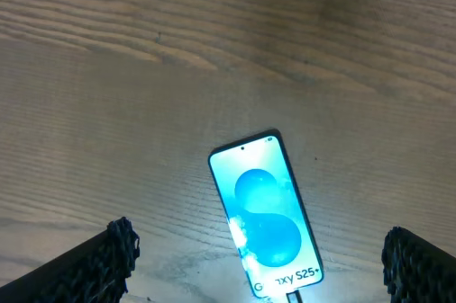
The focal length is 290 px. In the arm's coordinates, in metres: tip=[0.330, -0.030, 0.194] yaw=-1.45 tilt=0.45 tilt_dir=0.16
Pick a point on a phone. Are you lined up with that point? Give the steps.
Phone: pixel (253, 176)
Spot straight below the gripper: (262, 173)
Error right in the picture ≈ -0.008 m
Error up in the picture ≈ -0.003 m
Picture right, in the arm's axes = (cos(yaw), sin(yaw)) = (cos(-1.45), sin(-1.45)) = (0.121, -0.993)
Picture up, in the arm's axes = (-sin(yaw), cos(yaw)) = (0.993, 0.121)
Move = error right × picture right + error up × picture up = -0.008 × (0.121, -0.993) + (-0.003) × (0.993, 0.121) = (-0.004, 0.008) m
Target = tip + move = (0.330, -0.030) + (-0.004, 0.008) = (0.326, -0.022) m
Length of the move = √((-0.004)² + 0.008²) = 0.009 m
Lined up (within 0.02 m)? 0.009 < 0.02, so yes
